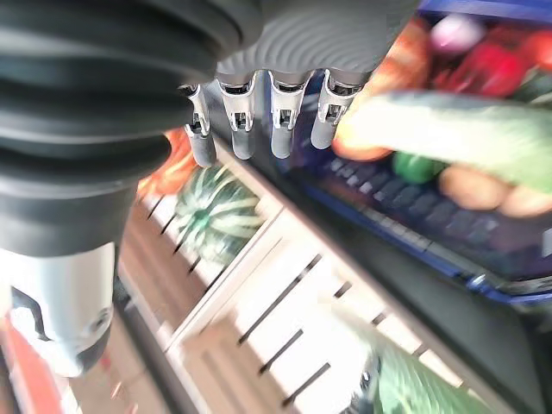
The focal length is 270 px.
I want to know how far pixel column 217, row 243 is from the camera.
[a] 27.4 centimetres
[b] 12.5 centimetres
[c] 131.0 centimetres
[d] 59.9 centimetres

[d]

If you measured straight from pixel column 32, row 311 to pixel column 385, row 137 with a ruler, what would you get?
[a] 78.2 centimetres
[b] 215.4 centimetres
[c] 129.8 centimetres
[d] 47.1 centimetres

[d]

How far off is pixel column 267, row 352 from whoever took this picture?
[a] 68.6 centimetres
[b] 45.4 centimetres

[a]

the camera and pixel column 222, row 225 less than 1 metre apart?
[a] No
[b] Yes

[b]

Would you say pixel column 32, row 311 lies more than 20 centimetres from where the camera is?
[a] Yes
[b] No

[b]

